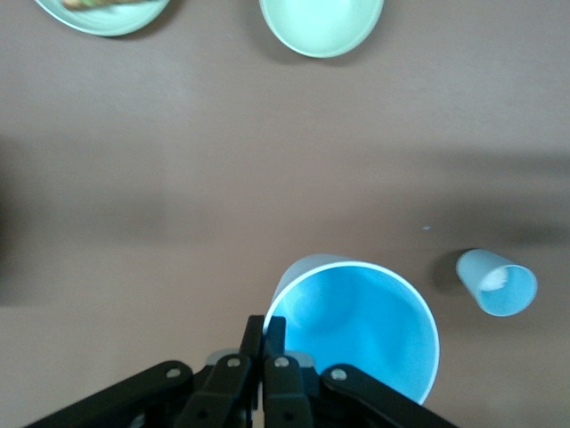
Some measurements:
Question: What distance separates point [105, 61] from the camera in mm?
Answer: 444 mm

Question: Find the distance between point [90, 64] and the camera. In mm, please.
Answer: 445 mm

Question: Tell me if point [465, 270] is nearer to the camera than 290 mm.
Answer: no

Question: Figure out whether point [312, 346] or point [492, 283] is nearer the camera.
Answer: point [312, 346]

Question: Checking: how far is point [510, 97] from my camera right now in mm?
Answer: 461 mm

